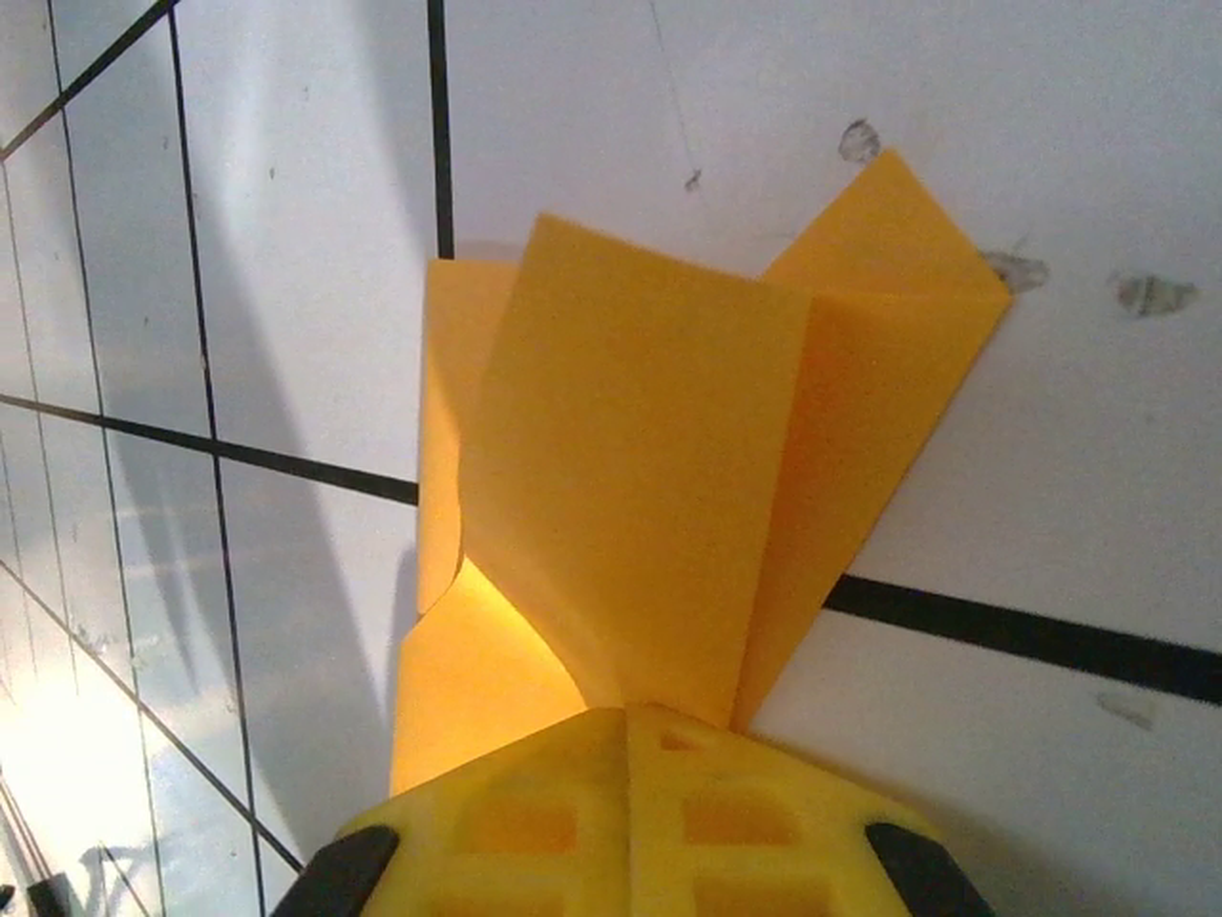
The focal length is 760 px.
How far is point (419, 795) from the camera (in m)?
0.069
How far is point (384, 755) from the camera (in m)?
0.142
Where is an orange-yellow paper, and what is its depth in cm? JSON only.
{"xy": [690, 440], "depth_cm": 7.9}
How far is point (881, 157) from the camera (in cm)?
6.5
